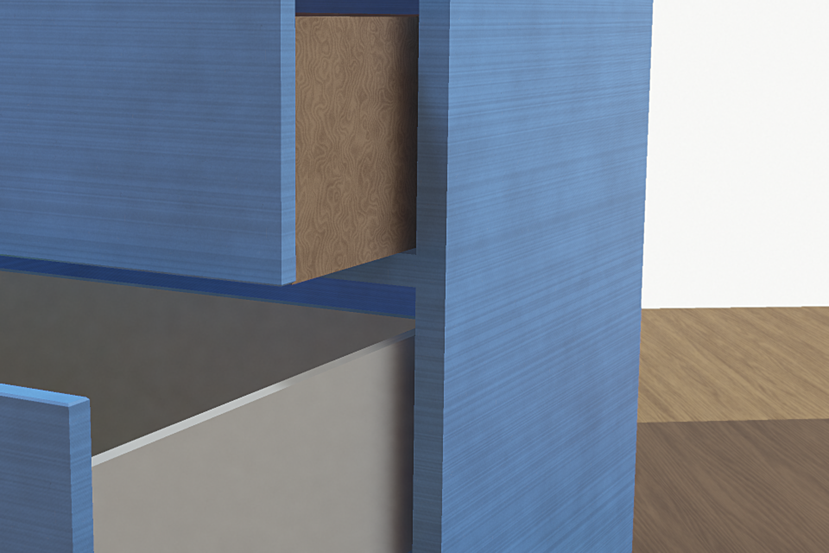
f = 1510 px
The z-distance from the camera to the spot at pixel [522, 416] is 88.1 cm.
The spot at pixel [639, 550] sits 135.5 cm from the camera.
From the lens, the spot at pixel [617, 532] is about 105.9 cm away.
The nearer to the camera, of the spot at pixel [617, 504] and the spot at pixel [242, 440], is the spot at pixel [242, 440].
